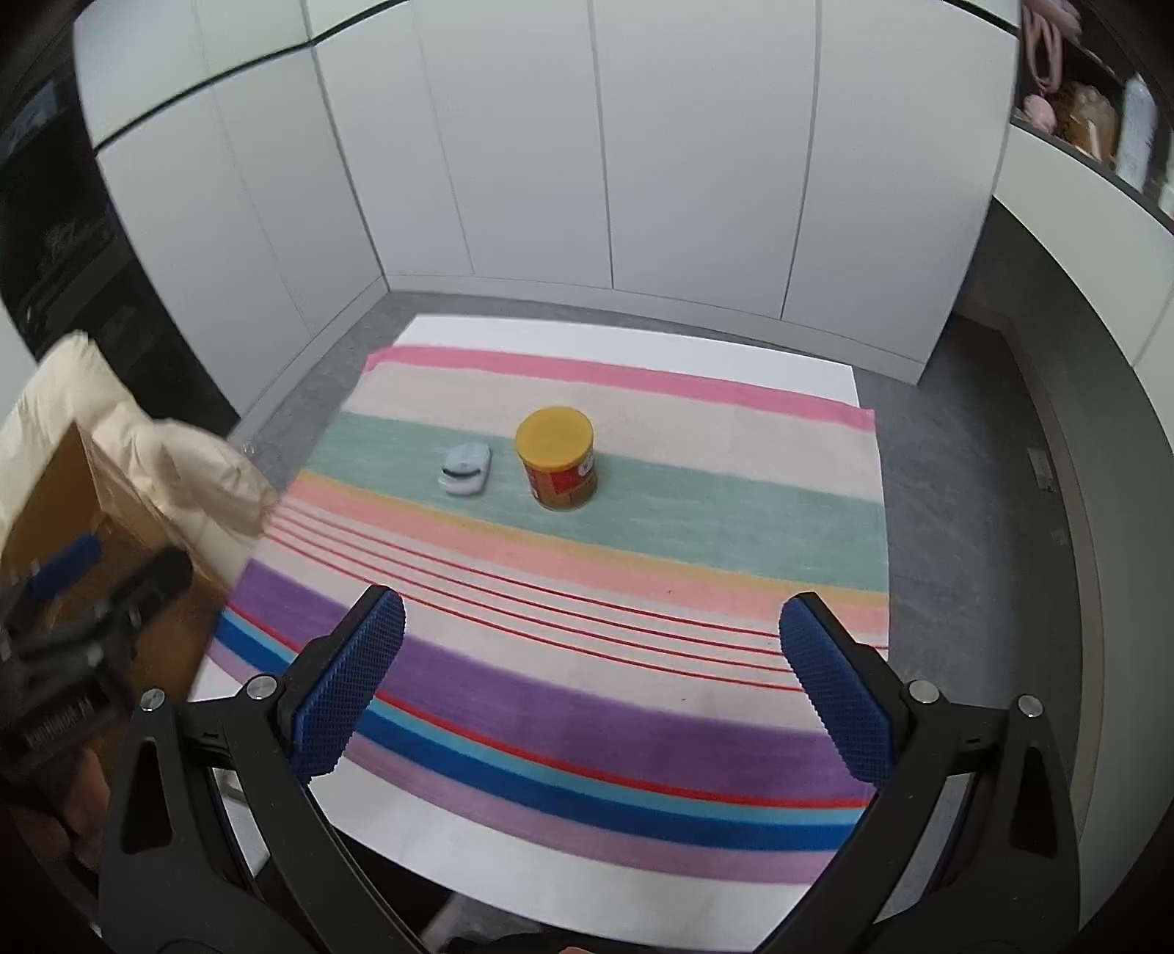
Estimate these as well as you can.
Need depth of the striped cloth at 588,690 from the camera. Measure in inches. 10.7 in
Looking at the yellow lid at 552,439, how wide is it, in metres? 0.056 m
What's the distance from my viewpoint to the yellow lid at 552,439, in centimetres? 32.4 cm
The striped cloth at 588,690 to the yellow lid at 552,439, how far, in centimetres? 17.7 cm
